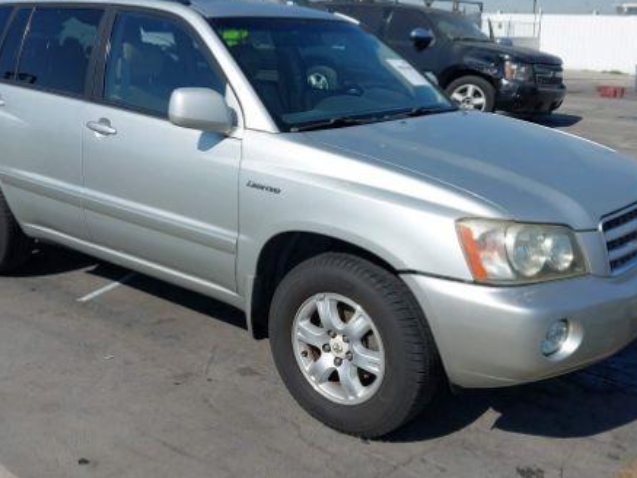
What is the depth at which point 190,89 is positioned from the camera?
3535 millimetres

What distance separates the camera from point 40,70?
469cm

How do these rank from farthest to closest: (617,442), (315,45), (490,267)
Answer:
(315,45) > (617,442) > (490,267)

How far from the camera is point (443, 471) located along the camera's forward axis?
3.20m

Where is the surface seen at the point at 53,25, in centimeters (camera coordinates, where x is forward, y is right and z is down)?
(472, -159, -128)

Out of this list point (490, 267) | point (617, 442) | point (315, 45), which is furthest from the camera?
point (315, 45)

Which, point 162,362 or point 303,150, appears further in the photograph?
point 162,362

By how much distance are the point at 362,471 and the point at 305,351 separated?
60 cm

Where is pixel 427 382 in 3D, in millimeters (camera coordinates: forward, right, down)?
(3152, 435, 573)

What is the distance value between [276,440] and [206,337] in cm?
117

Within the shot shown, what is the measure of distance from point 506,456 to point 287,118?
70.8 inches

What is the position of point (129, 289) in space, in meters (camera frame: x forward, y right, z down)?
(5.16, -1.25, 0.33)

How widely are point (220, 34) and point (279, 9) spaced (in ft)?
2.40

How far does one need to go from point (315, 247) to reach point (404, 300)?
63 centimetres

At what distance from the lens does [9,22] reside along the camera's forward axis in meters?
4.99

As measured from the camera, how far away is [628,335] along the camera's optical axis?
329 cm

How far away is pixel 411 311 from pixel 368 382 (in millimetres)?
459

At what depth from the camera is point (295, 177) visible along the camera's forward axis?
343 cm

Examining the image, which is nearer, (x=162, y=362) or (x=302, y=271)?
(x=302, y=271)

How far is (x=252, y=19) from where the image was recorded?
13.7ft

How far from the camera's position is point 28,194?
15.6 ft

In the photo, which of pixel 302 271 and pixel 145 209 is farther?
pixel 145 209

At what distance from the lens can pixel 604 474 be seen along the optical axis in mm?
3238
